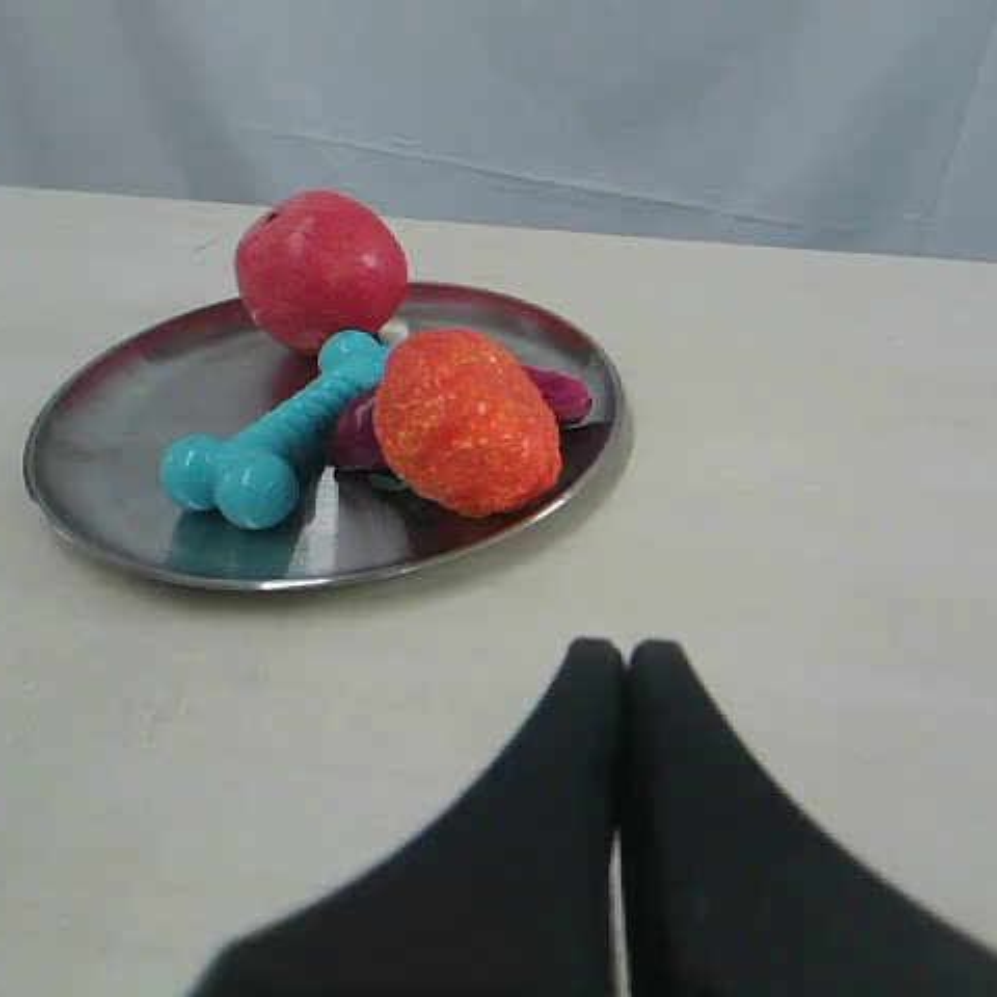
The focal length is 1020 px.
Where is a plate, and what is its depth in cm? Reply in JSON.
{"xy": [96, 426], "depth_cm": 47.2}
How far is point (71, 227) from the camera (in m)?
0.691
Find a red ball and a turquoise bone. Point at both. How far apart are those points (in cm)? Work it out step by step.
Red ball: at (318, 268), depth ≈ 50.5 cm
Turquoise bone: at (275, 441), depth ≈ 43.6 cm
Gap across the image ≈ 8.6 cm
Depth gap = 50.5 - 43.6 = 6.9 cm
Straight-line distance = √(gap across the image² + depth gap²) = √(8.6² + 6.9²) = 11.0 cm
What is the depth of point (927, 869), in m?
0.298
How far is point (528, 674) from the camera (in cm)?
35.8
